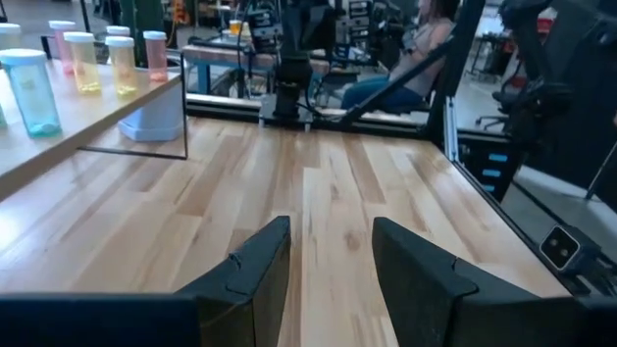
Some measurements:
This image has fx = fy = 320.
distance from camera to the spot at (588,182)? around 265 centimeters
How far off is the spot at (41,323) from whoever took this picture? around 3 centimeters
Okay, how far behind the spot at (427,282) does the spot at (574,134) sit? around 260 centimeters
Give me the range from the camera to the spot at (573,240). around 37 centimeters
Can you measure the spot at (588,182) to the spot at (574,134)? around 42 centimeters
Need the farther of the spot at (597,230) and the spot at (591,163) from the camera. the spot at (591,163)
